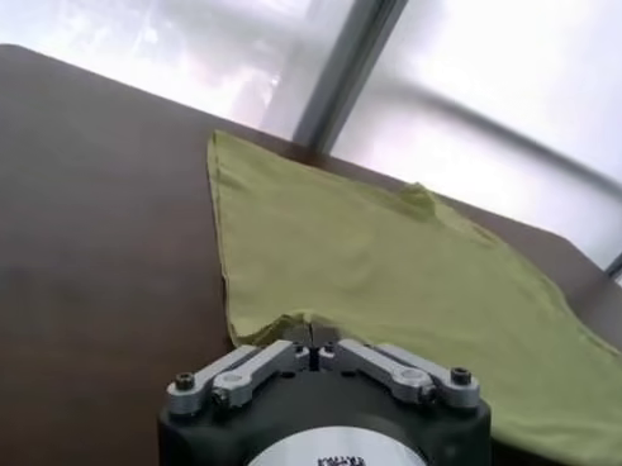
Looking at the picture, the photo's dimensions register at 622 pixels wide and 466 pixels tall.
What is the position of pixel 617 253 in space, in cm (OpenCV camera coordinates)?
(106.2, 7.2, 147.4)

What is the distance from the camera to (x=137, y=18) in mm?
687

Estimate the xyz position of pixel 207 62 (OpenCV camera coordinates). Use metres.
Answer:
(-0.193, -0.315, 0.763)

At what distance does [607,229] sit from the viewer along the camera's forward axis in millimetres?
1384

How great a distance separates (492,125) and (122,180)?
0.915 meters

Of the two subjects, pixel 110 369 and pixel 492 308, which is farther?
pixel 492 308

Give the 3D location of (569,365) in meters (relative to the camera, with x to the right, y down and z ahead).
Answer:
(0.317, 0.162, 0.519)

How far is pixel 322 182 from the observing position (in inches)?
24.72

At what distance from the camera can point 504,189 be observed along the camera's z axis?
1174mm

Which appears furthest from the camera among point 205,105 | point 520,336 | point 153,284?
point 205,105

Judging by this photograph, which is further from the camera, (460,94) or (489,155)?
(489,155)

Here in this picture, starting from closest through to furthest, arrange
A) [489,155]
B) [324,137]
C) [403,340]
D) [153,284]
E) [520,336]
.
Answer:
[153,284] < [403,340] < [520,336] < [324,137] < [489,155]

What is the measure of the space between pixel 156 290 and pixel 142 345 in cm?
5.3

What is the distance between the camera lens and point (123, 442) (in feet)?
0.733

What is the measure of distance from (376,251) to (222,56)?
0.486m

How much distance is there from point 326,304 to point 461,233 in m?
0.400

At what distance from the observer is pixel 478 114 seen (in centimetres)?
100.7

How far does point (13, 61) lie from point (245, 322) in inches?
18.50

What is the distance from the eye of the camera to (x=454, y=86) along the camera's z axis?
947 millimetres

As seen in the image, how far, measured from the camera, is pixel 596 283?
83.8 centimetres

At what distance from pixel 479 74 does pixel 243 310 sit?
0.849 metres

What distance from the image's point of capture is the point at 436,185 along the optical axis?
3.641 ft
